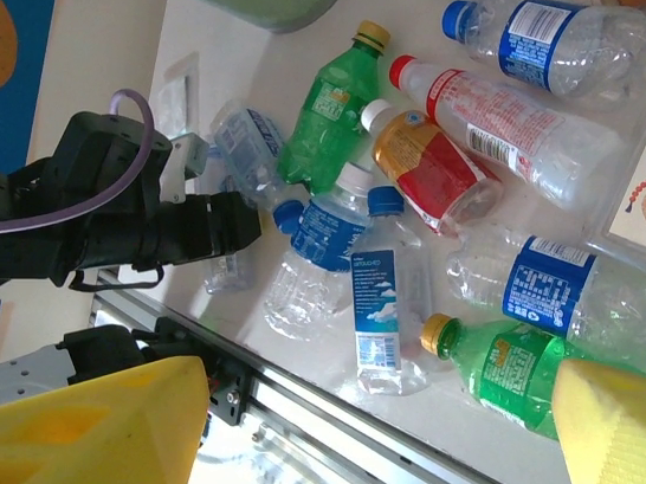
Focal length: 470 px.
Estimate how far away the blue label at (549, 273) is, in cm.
29.2
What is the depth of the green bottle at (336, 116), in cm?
41.9
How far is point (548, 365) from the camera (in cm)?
27.8
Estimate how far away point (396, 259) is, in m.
0.35
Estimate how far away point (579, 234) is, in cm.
32.2
